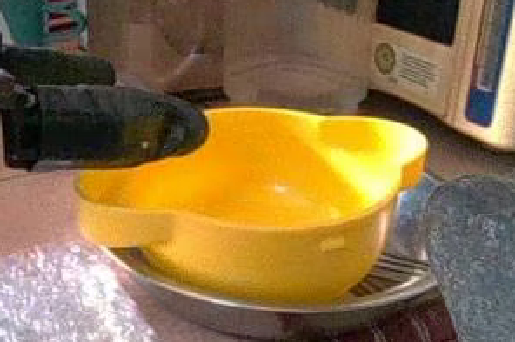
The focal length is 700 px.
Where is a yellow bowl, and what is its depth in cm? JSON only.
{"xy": [300, 240], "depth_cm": 23.4}
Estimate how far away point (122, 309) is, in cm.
25.7
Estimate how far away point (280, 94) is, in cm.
44.8
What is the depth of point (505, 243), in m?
0.077
